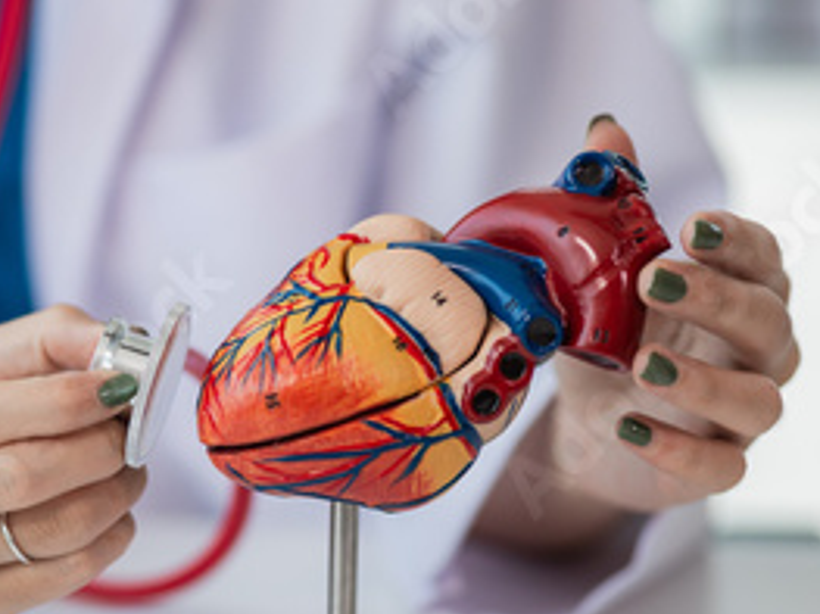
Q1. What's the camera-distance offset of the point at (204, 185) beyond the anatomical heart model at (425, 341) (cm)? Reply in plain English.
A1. From the viewpoint, the point at (204, 185) is farther than the anatomical heart model at (425, 341) by approximately 30.1 centimeters.

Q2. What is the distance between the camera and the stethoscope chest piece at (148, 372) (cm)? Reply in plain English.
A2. In camera coordinates, the stethoscope chest piece at (148, 372) has a depth of 61.1 centimeters.

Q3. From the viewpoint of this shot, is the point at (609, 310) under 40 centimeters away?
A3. No.

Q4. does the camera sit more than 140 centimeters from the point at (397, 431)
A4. No.

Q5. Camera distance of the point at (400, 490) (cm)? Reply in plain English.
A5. The range from the camera to the point at (400, 490) is 59.4 centimeters.

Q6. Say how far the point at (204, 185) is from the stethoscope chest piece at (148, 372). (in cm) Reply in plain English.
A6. The distance of the point at (204, 185) from the stethoscope chest piece at (148, 372) is about 28.5 centimeters.

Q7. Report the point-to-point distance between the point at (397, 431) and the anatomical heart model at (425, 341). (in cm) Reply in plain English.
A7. From the point at (397, 431) to the anatomical heart model at (425, 341) it is 2.3 centimeters.

